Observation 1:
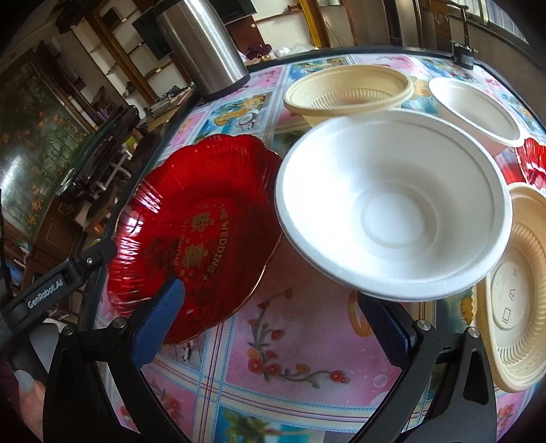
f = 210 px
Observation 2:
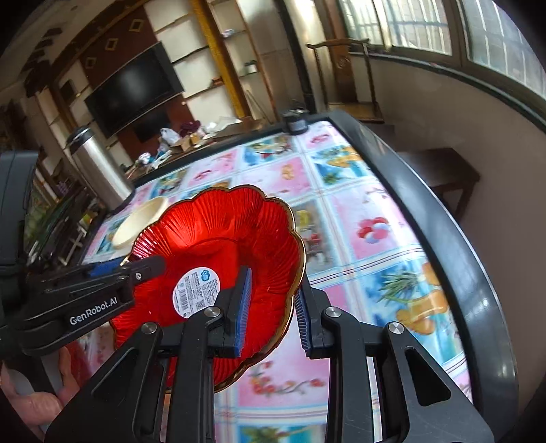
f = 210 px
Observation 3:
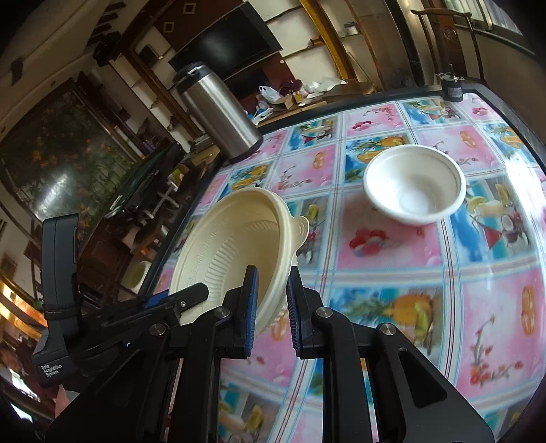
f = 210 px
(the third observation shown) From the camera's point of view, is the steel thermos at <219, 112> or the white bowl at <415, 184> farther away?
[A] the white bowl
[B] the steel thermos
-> B
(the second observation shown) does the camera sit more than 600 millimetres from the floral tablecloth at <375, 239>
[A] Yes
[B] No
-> B
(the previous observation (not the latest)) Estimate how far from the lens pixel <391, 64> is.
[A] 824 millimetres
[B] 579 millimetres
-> A
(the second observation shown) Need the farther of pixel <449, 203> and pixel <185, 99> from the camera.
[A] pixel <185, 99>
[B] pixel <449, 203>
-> A
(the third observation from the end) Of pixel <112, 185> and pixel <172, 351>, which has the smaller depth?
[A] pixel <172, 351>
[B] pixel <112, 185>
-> A
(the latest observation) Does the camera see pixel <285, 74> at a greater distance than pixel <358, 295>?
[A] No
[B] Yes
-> B
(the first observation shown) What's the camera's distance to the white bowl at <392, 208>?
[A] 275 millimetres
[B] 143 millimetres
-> B
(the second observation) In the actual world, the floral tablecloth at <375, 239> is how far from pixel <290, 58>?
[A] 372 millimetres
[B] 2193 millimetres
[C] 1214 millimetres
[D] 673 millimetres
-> B
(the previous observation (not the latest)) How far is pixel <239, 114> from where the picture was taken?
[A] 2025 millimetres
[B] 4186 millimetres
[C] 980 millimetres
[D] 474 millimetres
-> A
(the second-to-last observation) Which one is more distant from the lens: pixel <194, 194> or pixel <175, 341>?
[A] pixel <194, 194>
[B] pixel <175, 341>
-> A
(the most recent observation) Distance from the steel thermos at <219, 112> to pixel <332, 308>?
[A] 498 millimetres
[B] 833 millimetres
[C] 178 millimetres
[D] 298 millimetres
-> A
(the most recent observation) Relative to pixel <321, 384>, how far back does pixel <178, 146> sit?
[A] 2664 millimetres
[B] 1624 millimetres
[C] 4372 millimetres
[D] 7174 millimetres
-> B
